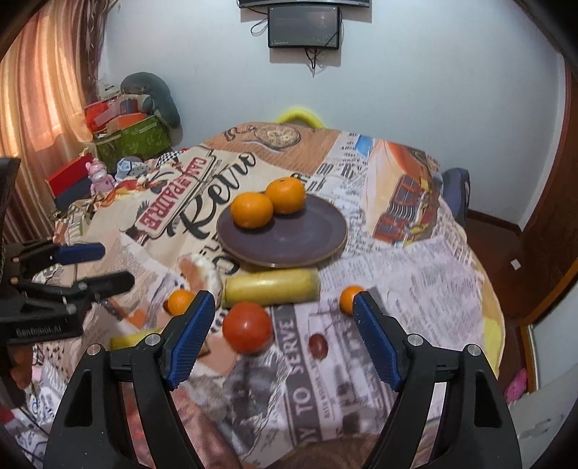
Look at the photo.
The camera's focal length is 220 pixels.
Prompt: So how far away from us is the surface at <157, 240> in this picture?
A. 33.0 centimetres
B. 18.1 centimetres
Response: A

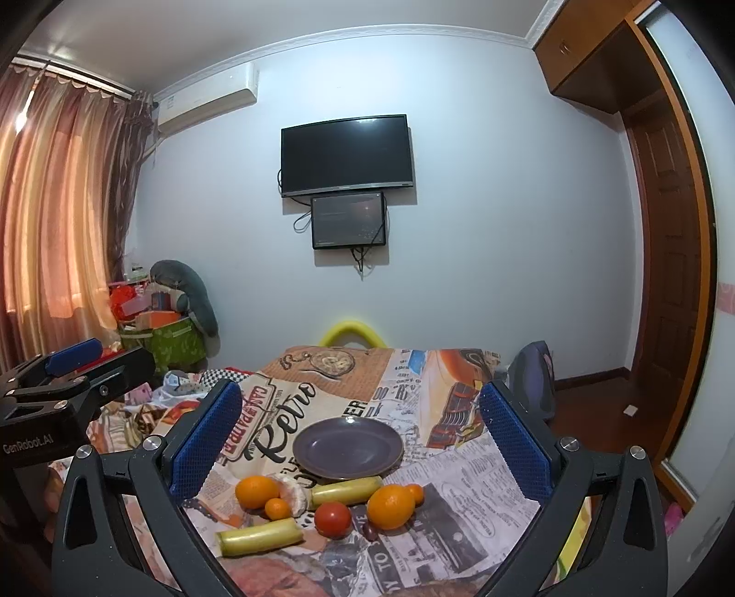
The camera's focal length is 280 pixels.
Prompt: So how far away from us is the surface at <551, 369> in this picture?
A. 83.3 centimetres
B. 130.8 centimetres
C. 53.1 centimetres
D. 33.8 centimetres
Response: B

